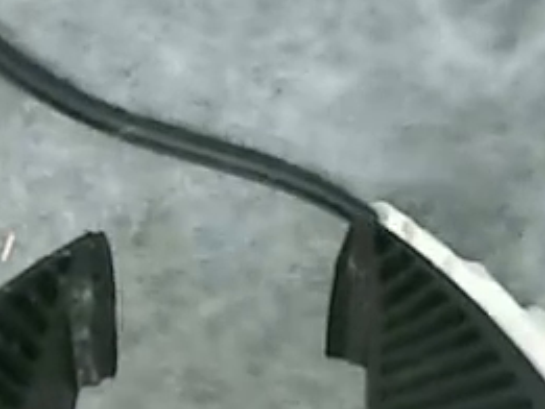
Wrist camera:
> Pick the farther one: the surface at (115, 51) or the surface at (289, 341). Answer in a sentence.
The surface at (289, 341), it's more distant.
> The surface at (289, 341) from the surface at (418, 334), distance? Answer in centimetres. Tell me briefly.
Approximately 4.0 centimetres.
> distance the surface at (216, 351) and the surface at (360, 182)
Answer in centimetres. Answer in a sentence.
That's roughly 3.4 centimetres.
